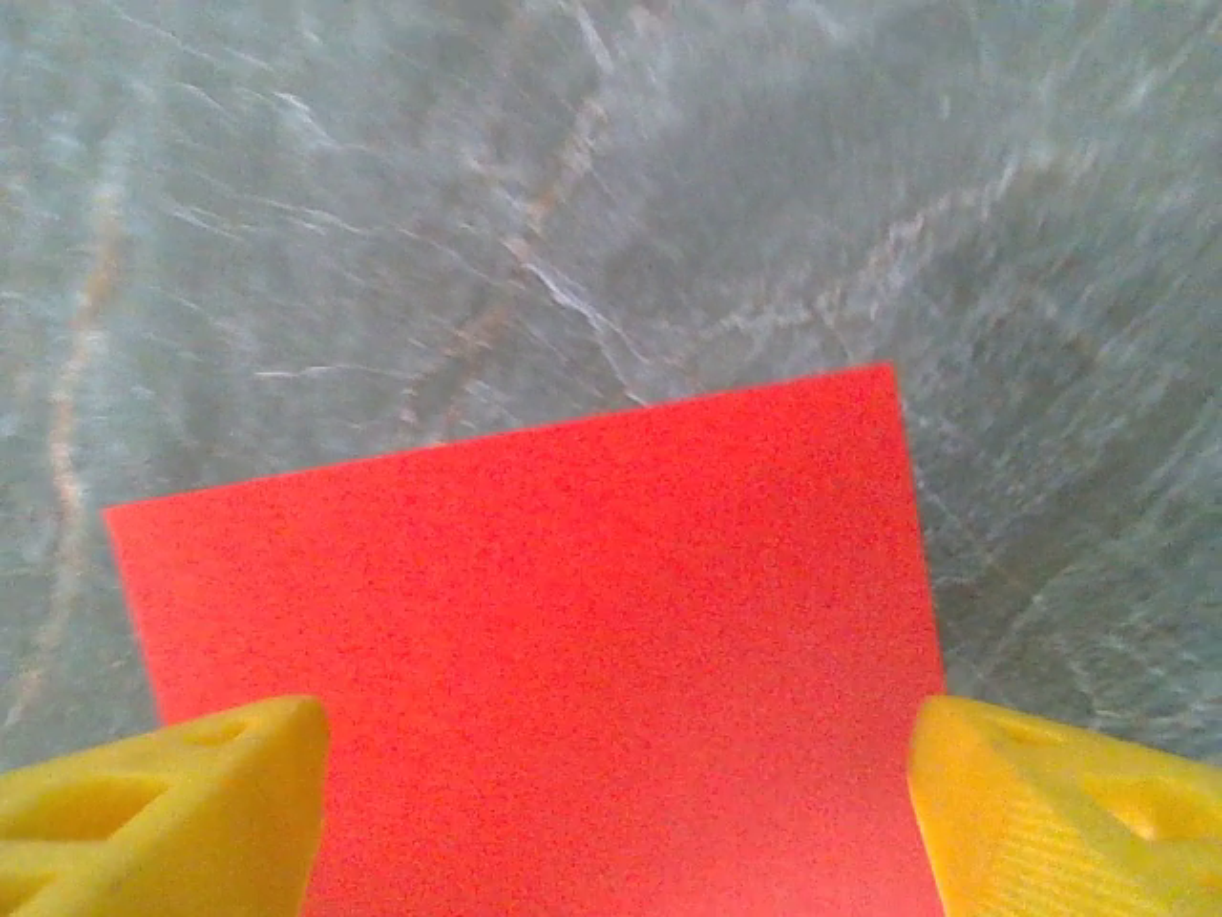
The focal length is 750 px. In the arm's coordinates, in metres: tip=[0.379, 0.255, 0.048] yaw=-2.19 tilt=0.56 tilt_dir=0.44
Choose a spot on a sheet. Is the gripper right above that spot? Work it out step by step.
Sheet: pixel (554, 631)
Spot straight below the gripper: (710, 640)
Gap right in the picture ≈ -0.029 m
Gap up in the picture ≈ -0.005 m
Picture right, in the arm's axes = (cos(yaw), sin(yaw)) = (cos(-2.19), sin(-2.19)) = (-0.580, -0.814)
Picture up, in the arm's axes = (-sin(yaw), cos(yaw)) = (0.814, -0.580)
Move = gap right × picture right + gap up × picture up = -0.029 × (-0.580, -0.814) + (-0.005) × (0.814, -0.580) = (0.013, 0.027) m
New position = tip + move = (0.379, 0.255) + (0.013, 0.027) = (0.392, 0.282) m
Distance to move = √(0.013² + 0.027²) = 0.030 m
Lined up (within 0.02 m)? 0.030 ≥ 0.02, so no
